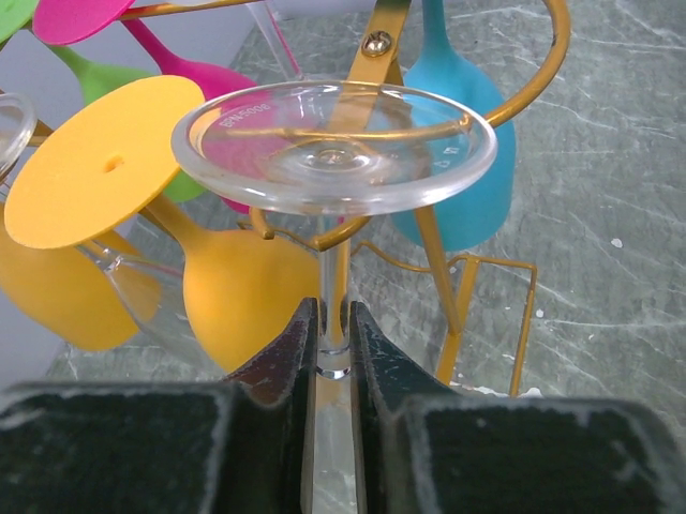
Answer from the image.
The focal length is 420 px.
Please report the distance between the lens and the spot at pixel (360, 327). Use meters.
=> around 0.123 meters
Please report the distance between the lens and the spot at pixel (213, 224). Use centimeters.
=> around 58.7 centimeters
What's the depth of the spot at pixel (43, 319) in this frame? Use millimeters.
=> around 272 millimeters
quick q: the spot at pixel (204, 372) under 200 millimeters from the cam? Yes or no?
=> no
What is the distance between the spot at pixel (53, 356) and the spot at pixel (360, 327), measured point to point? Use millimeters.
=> around 591 millimeters
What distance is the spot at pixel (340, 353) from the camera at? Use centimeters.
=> around 13.8 centimeters
